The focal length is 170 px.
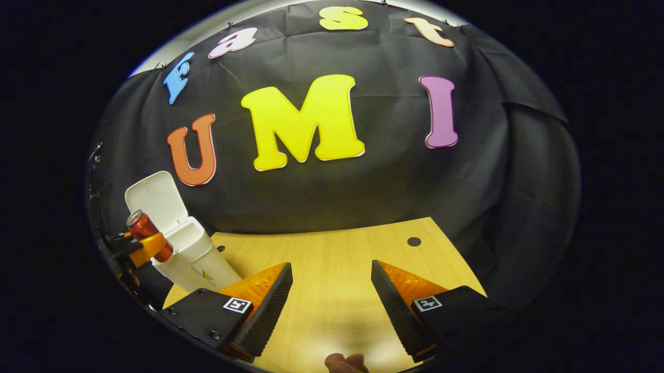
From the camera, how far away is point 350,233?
67.5cm

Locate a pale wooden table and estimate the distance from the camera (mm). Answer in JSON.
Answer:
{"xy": [332, 258], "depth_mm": 553}

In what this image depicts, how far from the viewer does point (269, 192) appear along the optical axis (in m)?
0.569

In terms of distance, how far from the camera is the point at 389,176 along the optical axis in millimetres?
543

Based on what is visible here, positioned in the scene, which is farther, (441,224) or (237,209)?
(441,224)

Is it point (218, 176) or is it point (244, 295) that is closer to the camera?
point (244, 295)

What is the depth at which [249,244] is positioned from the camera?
0.653 metres

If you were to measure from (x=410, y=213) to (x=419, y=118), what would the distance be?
43.9 cm

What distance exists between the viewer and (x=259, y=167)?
0.517 m

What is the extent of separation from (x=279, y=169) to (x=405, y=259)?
21.61 inches

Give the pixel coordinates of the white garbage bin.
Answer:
(194, 258)

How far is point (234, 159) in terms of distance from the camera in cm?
50.4

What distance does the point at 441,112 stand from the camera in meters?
0.415

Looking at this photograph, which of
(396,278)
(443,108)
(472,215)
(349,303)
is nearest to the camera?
(396,278)

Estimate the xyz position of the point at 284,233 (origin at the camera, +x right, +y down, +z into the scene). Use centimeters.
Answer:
(-22.1, 21.1, 71.0)

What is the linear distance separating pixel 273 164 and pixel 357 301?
543mm

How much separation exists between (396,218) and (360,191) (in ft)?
0.793

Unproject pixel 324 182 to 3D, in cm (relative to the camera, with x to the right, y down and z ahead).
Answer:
(-2.9, -4.0, 54.6)

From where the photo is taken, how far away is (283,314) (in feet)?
1.104
